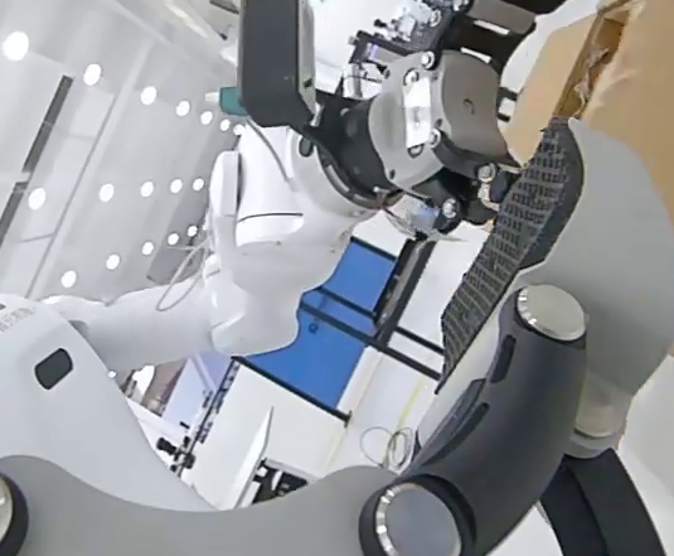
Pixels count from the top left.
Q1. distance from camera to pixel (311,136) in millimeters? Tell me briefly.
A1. The camera is 366 mm from pixel (311,136).

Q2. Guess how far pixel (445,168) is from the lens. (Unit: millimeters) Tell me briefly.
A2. The depth is 342 mm.

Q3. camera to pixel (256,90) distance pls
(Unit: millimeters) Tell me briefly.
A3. About 283 mm.

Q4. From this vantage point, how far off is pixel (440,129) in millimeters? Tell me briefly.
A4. 327 mm, roughly.

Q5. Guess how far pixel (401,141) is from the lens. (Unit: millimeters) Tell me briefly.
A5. 346 mm, roughly.

